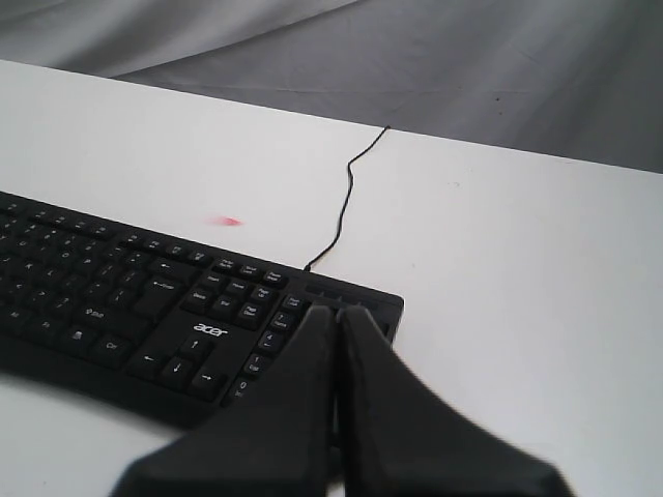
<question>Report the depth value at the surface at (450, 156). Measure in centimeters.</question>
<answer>Roughly 62 cm</answer>
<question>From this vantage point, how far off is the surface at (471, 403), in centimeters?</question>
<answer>Roughly 33 cm</answer>
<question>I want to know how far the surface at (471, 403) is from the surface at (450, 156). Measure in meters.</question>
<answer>Roughly 0.36 m</answer>
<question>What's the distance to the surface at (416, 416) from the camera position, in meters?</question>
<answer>Roughly 0.07 m</answer>
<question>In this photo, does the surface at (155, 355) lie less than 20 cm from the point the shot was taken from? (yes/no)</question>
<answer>No</answer>
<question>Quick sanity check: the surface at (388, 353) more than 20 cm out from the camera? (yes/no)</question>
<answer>No</answer>
